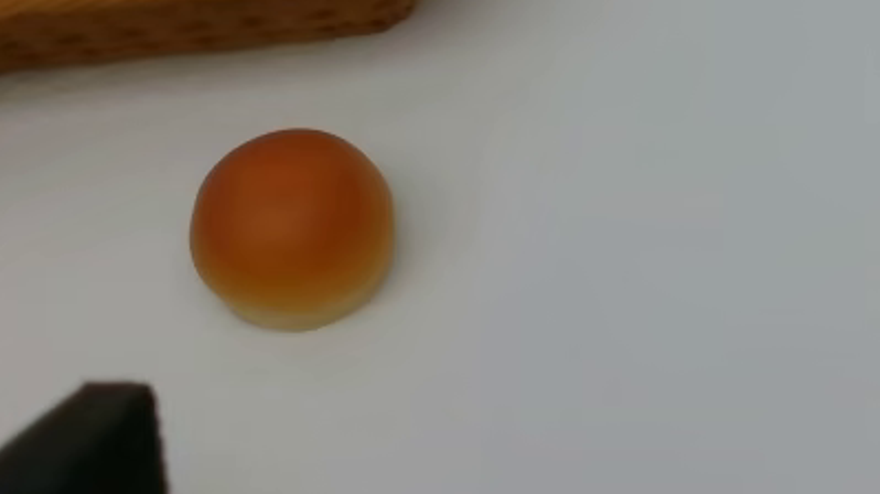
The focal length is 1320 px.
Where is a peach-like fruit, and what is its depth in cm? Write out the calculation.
Location: (292, 226)
Endpoints: (190, 229), (395, 229)
Size in the image = 395 - 190 = 205 px
True size ≈ 6.6 cm
Depth = focal length * true size / size in the image = 1320 * 6.6 / 205 = 42.5 cm
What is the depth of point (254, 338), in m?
0.447
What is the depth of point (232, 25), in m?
0.522
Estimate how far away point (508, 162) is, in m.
0.490
